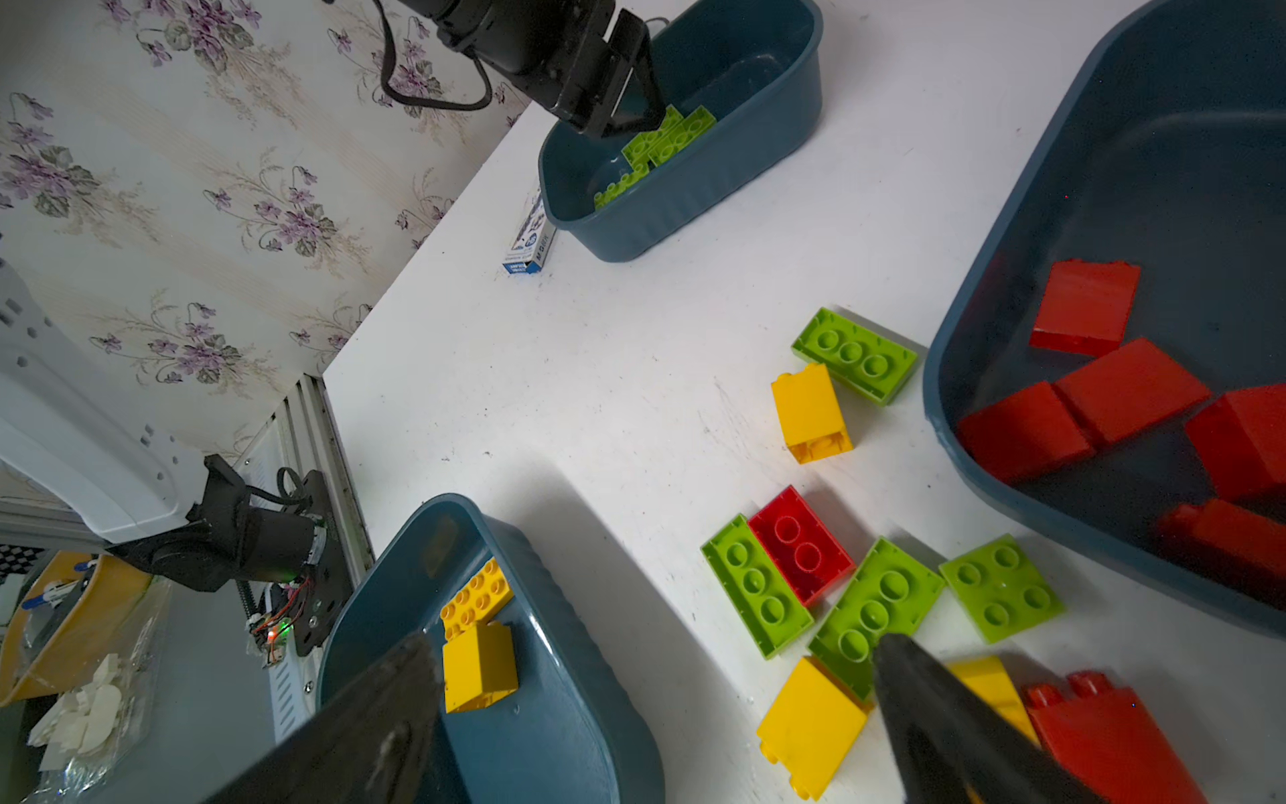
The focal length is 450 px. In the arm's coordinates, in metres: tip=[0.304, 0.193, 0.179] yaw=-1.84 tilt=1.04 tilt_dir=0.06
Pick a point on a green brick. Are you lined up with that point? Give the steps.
Green brick: pixel (774, 615)
Where the gripper would land if lowered straight down: (804, 651)
Error right in the image ≈ -0.014 m
Error up in the image ≈ 0.016 m
Image right, in the arm's axes = (cos(yaw), sin(yaw)) = (cos(-1.84), sin(-1.84)) = (-0.266, -0.964)
Image up, in the arm's axes = (-sin(yaw), cos(yaw)) = (0.964, -0.266)
Move = error right * image right + error up * image up = -0.014 * (-0.266, -0.964) + 0.016 * (0.964, -0.266) = (0.019, 0.009) m
Target = tip + move = (0.304, 0.193) + (0.019, 0.009) = (0.323, 0.202) m
Length of the move = sqrt(0.019^2 + 0.009^2) = 0.021 m
Lined up (within 0.02 m)? 0.021 >= 0.02, so no
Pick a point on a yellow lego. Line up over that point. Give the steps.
Yellow lego: pixel (814, 431)
Where the gripper would land if lowered straight down: (804, 651)
Error right in the image ≈ 0.025 m
Error up in the image ≈ 0.097 m
Image right, in the arm's axes = (cos(yaw), sin(yaw)) = (cos(-1.84), sin(-1.84)) = (-0.266, -0.964)
Image up, in the arm's axes = (-sin(yaw), cos(yaw)) = (0.964, -0.266)
Move = error right * image right + error up * image up = 0.025 * (-0.266, -0.964) + 0.097 * (0.964, -0.266) = (0.087, -0.050) m
Target = tip + move = (0.304, 0.193) + (0.087, -0.050) = (0.391, 0.143) m
Length of the move = sqrt(0.087^2 + (-0.050)^2) = 0.100 m
Lined up before the move (within 0.02 m)? 0.100 >= 0.02, so no
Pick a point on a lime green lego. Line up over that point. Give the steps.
Lime green lego: pixel (868, 361)
Where the gripper would land if lowered straight down: (804, 651)
Error right in the image ≈ 0.058 m
Error up in the image ≈ 0.138 m
Image right, in the arm's axes = (cos(yaw), sin(yaw)) = (cos(-1.84), sin(-1.84)) = (-0.266, -0.964)
Image up, in the arm's axes = (-sin(yaw), cos(yaw)) = (0.964, -0.266)
Move = error right * image right + error up * image up = 0.058 * (-0.266, -0.964) + 0.138 * (0.964, -0.266) = (0.118, -0.093) m
Target = tip + move = (0.304, 0.193) + (0.118, -0.093) = (0.422, 0.100) m
Length of the move = sqrt(0.118^2 + (-0.093)^2) = 0.150 m
Lined up before the move (within 0.02 m)? 0.150 >= 0.02, so no
